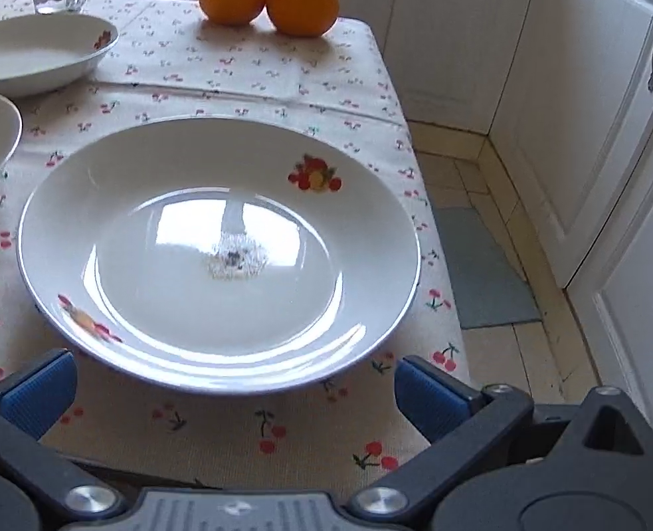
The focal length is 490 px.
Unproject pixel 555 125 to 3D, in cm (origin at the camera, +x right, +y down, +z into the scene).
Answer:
(55.5, -31.8, 105.7)

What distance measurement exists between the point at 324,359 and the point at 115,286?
0.101 m

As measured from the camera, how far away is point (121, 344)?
181mm

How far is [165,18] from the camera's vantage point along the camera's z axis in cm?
50.0

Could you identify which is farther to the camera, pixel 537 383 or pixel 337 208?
pixel 537 383

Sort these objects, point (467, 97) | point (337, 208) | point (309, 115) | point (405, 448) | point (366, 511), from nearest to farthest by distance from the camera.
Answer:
point (366, 511) → point (405, 448) → point (337, 208) → point (309, 115) → point (467, 97)

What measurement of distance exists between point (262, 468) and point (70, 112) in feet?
0.961

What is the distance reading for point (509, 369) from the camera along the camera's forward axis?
3.110 ft

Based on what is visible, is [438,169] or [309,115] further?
[438,169]

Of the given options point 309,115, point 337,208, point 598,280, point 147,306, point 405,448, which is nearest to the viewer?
point 405,448

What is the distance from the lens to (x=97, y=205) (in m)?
0.235

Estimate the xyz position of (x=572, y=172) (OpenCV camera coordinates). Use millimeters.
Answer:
(547, -192, 980)

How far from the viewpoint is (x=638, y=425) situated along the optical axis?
75mm

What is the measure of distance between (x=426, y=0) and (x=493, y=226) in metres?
0.623

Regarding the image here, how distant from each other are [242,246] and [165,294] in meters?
0.048

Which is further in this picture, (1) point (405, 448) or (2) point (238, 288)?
(2) point (238, 288)

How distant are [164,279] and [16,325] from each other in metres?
0.072

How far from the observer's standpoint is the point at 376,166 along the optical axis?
0.336 metres

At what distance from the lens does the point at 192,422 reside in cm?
17.4

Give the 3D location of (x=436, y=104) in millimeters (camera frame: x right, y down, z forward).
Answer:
(337, -464, 1385)

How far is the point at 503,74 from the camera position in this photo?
1.307m

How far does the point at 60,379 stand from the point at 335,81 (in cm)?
39.4

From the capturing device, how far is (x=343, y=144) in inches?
13.76
